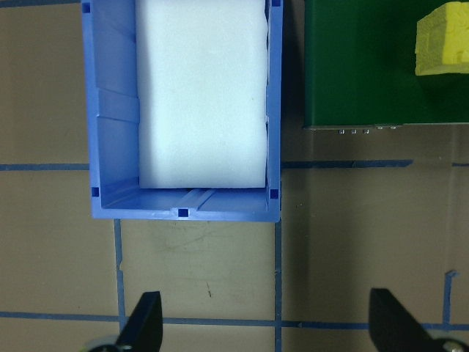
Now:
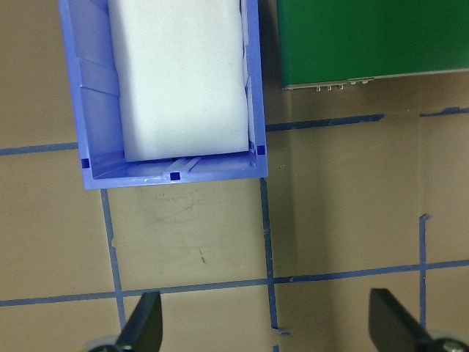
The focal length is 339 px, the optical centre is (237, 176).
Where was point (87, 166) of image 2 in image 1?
[97, 194]
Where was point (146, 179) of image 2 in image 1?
[153, 213]
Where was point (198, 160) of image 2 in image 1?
[212, 193]
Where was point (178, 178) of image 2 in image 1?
[186, 215]
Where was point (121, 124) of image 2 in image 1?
[138, 151]
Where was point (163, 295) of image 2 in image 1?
[165, 325]
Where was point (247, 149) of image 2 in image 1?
[263, 186]
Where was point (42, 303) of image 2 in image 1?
[47, 319]
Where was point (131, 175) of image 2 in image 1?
[140, 206]
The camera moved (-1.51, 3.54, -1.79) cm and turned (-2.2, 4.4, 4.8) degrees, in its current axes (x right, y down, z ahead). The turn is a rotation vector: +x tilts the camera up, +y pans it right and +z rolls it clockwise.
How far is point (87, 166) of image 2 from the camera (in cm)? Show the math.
Same point in image 1: (97, 194)
Lens distortion: small
Without the rotation = (97, 194) rotated by (2.2, -4.4, -4.8) degrees = (67, 195)
Shift in y = 195 - 166 = 29 px
Pixels from centre = 195 - 176 = 19 px
Depth = (focal length × move down - pixels from centre × move ahead) / shift = (339 × 3.54 - 19 × (-1.79)) / 29 = (1200.06 - (-34.01)) / 29 = 1234.07 / 29 = 42.6 cm
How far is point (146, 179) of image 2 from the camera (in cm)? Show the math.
Same point in image 1: (153, 213)
Lens distortion: small
Without the rotation = (153, 213) rotated by (2.2, -4.4, -4.8) degrees = (128, 209)
Shift in y = 209 - 179 = 30 px
Pixels from centre = 209 - 176 = 33 px
Depth = (focal length × move down - pixels from centre × move ahead) / shift = (339 × 3.54 - 33 × (-1.79)) / 30 = (1200.06 - (-59.07)) / 30 = 1259.13 / 30 = 42.0 cm
